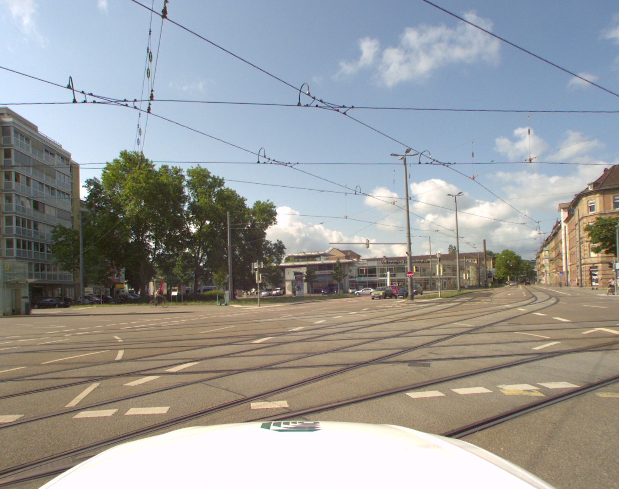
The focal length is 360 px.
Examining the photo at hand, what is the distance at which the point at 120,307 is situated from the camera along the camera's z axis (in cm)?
3785

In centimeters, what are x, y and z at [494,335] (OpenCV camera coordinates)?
(523, 259, 1041)

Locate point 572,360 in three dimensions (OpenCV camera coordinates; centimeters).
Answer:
(478, 213, 675)

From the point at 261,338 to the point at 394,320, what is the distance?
23.3 feet

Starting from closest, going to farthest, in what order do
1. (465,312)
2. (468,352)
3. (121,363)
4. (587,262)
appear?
(121,363), (468,352), (465,312), (587,262)

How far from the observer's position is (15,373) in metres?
6.76

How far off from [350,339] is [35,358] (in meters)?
8.43

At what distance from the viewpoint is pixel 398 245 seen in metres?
35.3

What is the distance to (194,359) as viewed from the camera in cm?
781

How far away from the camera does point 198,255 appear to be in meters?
50.9

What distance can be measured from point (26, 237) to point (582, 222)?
8480 centimetres

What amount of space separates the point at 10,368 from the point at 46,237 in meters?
49.8

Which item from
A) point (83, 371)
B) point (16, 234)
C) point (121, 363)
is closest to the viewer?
point (83, 371)

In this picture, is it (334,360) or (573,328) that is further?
(573,328)

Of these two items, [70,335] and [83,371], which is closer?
[83,371]

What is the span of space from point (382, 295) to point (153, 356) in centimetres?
3500

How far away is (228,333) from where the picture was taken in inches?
496

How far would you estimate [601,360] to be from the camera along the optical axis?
270 inches

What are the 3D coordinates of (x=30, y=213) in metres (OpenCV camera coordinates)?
(-36.09, -3.89, 44.57)

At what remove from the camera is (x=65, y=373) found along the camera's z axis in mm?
6675

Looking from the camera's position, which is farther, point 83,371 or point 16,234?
point 16,234

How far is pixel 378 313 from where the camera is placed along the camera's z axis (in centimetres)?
1998

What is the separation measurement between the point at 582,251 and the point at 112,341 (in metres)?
75.7
